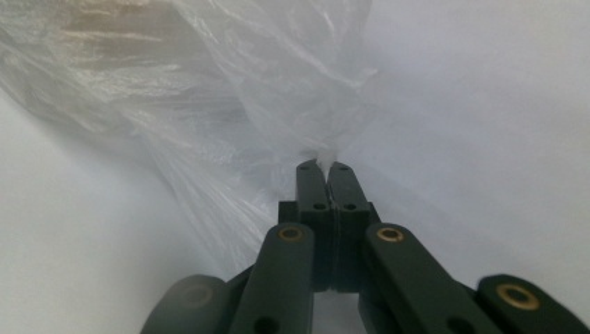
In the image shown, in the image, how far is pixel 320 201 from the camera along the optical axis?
0.284 ft

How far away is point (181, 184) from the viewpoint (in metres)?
0.165

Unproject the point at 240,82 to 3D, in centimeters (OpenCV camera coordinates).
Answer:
(-3.2, -4.9, 17.6)

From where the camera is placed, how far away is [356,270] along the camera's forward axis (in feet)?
0.265

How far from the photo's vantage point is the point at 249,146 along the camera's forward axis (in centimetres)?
16.8

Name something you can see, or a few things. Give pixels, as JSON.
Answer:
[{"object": "film", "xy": [230, 105]}]

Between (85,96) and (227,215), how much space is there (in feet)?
0.384

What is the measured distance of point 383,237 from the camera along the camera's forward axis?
0.070 m

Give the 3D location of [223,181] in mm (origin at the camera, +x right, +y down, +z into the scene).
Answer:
(-38, 8, 164)

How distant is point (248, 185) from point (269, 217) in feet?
0.074

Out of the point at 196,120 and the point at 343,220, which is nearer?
the point at 343,220

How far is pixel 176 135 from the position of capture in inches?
6.82

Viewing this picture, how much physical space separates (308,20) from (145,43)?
103mm

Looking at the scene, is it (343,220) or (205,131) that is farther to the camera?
(205,131)

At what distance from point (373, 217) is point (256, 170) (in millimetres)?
90

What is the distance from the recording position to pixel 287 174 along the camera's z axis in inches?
6.28

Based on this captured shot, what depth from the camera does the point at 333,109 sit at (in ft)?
0.545
